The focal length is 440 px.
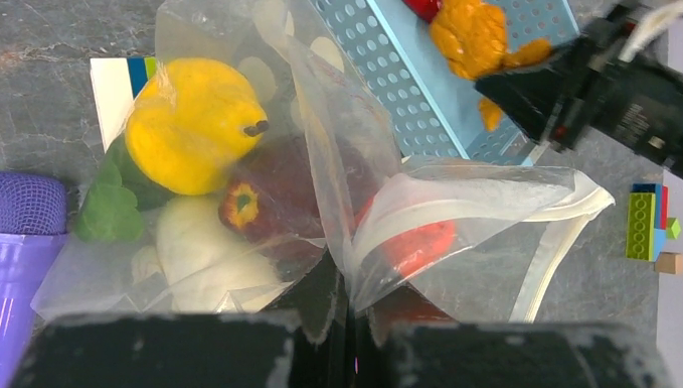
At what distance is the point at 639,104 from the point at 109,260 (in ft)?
1.100

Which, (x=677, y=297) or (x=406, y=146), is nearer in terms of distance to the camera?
(x=406, y=146)

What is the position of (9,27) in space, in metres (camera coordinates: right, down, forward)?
(-0.196, -0.098, 0.260)

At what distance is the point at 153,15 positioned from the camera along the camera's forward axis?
298mm

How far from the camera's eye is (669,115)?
0.848 ft

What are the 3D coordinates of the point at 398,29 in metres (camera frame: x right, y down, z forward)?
(0.054, -0.154, 0.401)

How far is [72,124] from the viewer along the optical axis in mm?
276

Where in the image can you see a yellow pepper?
(192, 121)

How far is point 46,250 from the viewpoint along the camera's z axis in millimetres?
237

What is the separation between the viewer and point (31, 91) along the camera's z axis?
10.46 inches

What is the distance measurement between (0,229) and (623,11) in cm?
38.6

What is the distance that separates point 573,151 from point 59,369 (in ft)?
2.005

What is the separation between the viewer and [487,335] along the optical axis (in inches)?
1.32

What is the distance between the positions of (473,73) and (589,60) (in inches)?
4.50

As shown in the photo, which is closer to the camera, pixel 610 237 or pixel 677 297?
pixel 610 237

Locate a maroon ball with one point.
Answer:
(272, 192)

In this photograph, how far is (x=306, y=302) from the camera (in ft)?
0.283

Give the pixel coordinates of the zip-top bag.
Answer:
(328, 111)

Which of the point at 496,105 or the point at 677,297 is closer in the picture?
the point at 496,105

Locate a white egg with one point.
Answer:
(192, 247)

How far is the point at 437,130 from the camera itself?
0.334 meters
